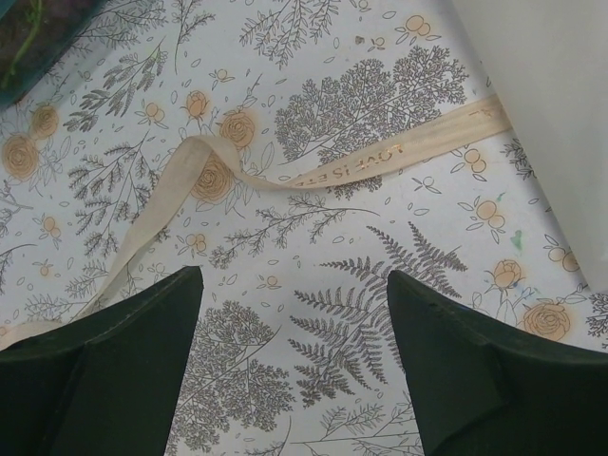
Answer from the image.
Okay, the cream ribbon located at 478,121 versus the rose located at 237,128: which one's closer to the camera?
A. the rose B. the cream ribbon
B. the cream ribbon

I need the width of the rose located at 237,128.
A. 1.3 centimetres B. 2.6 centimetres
B. 2.6 centimetres

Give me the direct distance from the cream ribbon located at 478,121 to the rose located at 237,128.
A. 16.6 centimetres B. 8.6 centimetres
A. 16.6 centimetres

